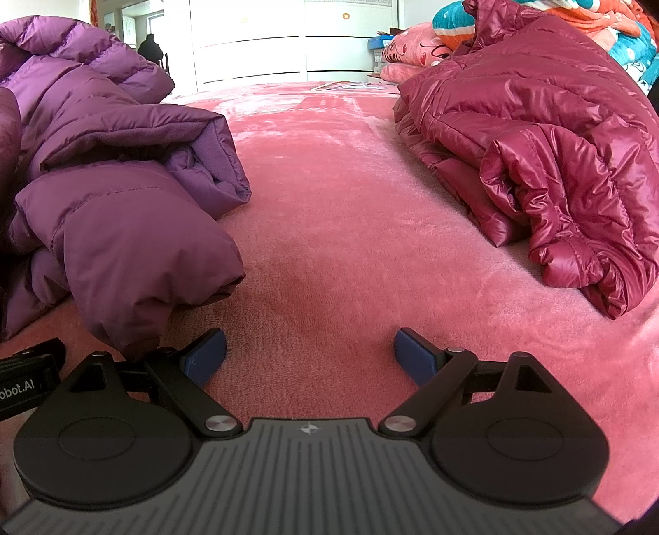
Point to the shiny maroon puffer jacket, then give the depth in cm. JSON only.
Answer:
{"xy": [548, 157], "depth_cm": 18.9}

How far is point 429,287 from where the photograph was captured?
198 mm

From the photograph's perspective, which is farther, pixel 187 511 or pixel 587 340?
pixel 587 340

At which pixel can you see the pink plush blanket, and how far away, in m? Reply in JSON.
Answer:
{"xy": [330, 198], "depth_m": 0.292}

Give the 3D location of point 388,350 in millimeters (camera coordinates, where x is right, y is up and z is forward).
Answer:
(32, -41, 159)

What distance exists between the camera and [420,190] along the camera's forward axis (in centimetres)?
31.5

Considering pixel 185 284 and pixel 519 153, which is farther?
pixel 519 153

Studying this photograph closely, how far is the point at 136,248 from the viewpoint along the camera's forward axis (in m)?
0.083

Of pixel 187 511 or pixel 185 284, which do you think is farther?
pixel 185 284

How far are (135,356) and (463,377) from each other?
10.1 cm

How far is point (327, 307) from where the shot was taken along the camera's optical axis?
7.17 inches

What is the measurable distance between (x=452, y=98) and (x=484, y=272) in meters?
0.214

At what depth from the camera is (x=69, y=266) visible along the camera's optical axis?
0.072 meters

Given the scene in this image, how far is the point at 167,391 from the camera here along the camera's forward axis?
6.8cm

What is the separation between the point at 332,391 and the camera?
139mm

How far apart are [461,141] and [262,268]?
0.227 metres

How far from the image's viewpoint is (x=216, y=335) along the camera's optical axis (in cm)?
12.1

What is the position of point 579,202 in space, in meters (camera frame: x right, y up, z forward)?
(0.214, 0.060, 0.191)

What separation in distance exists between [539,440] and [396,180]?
319mm
